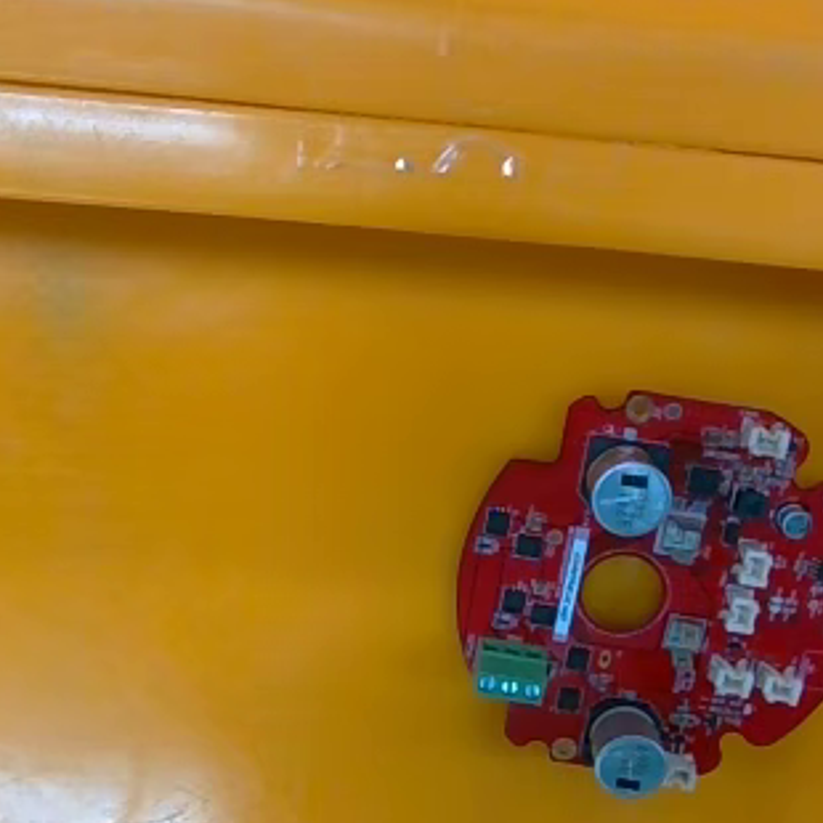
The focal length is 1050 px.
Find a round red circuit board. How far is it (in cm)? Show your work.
Pixel: (665, 590)
Opposite edges: (505, 731), (806, 455)
Size in pixels = √((806 - 505)² + (731 - 455)²) = 408 px
Actual size ≈ 9.2 cm
Distance from the camera = focal length × actual size / size in pixels = 1050 × 9.2 / 408 = 23.7 cm
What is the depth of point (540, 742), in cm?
25.8
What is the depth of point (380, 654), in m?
0.247
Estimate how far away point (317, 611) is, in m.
0.242
